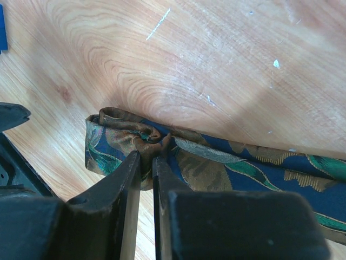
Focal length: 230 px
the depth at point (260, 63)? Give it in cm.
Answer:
The depth is 12.5 cm.
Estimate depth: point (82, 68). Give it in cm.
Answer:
Somewhere near 17.6 cm.
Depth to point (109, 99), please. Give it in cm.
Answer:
Looks like 17.5 cm.
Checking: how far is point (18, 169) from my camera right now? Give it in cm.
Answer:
The depth is 26.6 cm.
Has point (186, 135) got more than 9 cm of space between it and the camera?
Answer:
Yes.
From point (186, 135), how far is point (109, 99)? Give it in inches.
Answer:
Just about 2.7 in.
